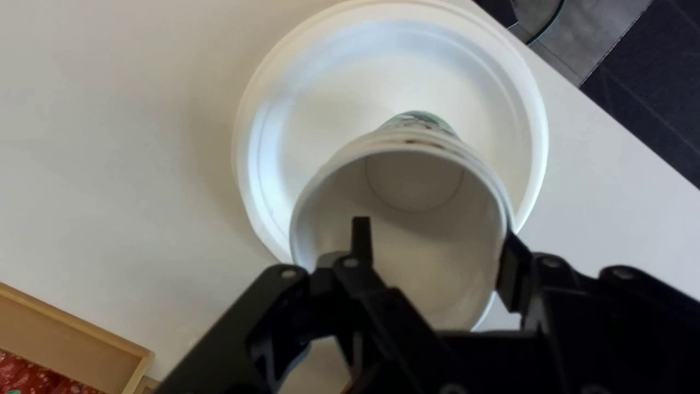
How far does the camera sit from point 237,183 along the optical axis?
29.8cm

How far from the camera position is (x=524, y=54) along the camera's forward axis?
0.912ft

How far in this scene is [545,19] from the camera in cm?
104.3

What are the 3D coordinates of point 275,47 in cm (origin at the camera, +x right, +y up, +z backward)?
(-5.2, 10.1, -26.9)

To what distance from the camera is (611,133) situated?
301 mm

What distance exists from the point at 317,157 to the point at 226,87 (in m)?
0.080

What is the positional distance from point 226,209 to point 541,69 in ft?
0.834

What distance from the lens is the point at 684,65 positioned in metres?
1.084

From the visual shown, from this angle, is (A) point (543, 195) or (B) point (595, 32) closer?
(A) point (543, 195)

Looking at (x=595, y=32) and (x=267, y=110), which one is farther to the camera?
(x=595, y=32)

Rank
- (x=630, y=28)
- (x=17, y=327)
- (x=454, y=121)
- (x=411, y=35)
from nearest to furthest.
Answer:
1. (x=411, y=35)
2. (x=454, y=121)
3. (x=17, y=327)
4. (x=630, y=28)

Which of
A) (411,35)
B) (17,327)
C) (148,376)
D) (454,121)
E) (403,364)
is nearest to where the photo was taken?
(403,364)

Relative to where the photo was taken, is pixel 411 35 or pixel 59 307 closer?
pixel 411 35

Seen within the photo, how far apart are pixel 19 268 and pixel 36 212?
0.187 feet

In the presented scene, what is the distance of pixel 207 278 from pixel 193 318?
0.045 m

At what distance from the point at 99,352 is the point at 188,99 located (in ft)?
0.749

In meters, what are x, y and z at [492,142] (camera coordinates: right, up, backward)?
(0.105, 0.042, -0.300)

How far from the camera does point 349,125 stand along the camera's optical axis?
0.961ft

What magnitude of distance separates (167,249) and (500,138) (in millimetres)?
276

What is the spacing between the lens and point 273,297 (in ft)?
0.348

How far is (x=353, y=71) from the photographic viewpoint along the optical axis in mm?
279

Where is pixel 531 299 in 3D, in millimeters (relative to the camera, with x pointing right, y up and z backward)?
(52, -29, -117)

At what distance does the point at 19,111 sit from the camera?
282mm
